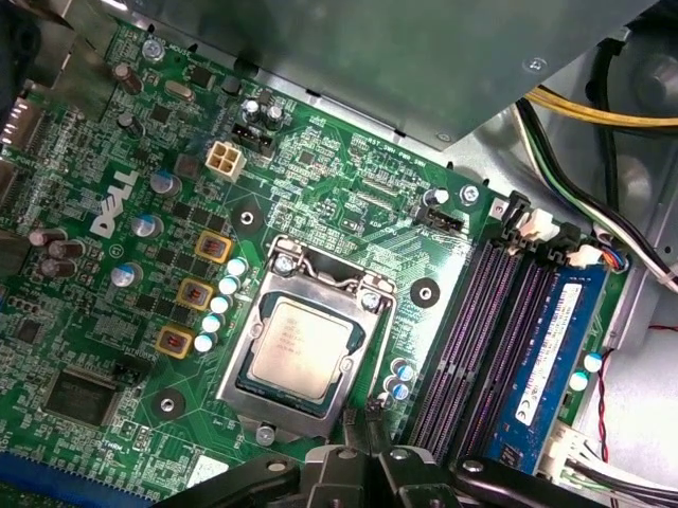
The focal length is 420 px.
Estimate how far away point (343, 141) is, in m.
0.164
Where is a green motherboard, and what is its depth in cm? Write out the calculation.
Location: (333, 187)
Edges: (112, 485), (290, 97)
Apparent span = sqrt((290 - 112)^2 + (485 - 97)^2) = 427 px
Actual span ≈ 15.9 cm
Distance = focal length * actual span / apparent span = 420 * 15.9 / 427 = 15.6 cm
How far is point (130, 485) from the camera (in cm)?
15.2
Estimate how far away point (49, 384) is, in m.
0.149
